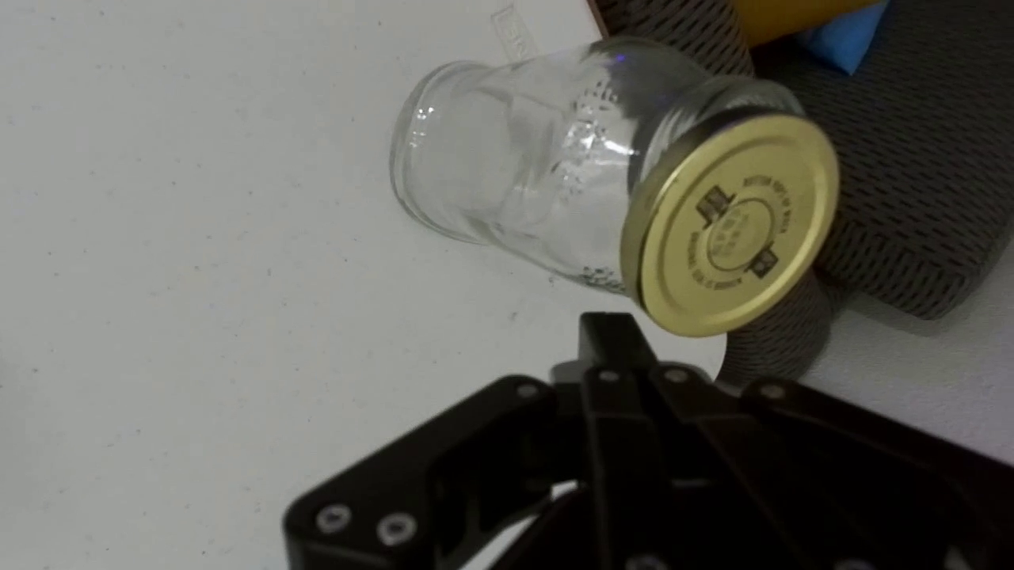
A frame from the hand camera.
Prompt: What width must the gripper clear to close on the gold lid at column 730, row 224? Tell me briefly.
Response: The real-world width of the gold lid at column 730, row 224 is close to 66 mm.

